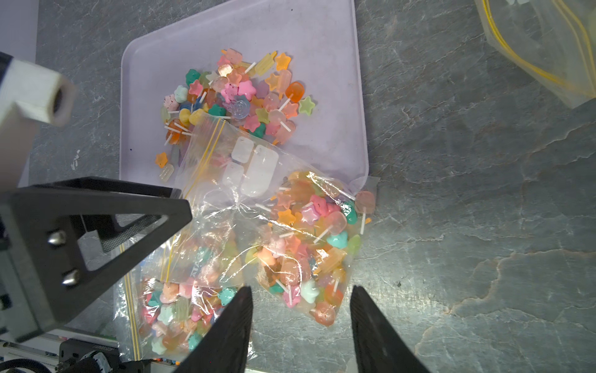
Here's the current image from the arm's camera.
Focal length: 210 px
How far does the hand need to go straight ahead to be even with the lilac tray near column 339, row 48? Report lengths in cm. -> Close to 24.0 cm.
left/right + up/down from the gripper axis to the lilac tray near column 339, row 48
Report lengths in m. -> The gripper should go 0.048 m right and 0.110 m up.
